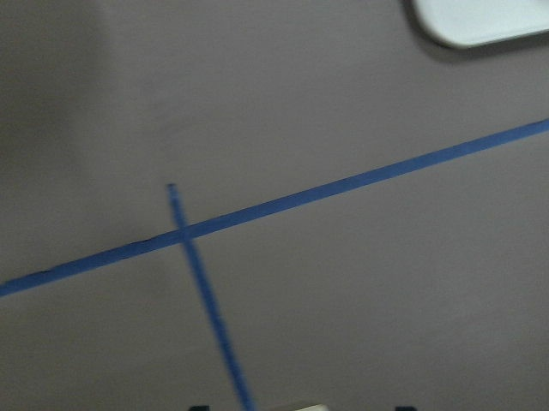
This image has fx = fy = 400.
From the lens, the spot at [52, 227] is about 28.5 cm away.
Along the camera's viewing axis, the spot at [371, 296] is 30.8 cm out.
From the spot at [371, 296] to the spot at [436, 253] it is 6.3 cm.
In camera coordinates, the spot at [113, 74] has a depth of 29.3 cm.
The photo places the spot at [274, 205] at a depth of 30.2 cm.
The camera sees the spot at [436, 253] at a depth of 31.6 cm.
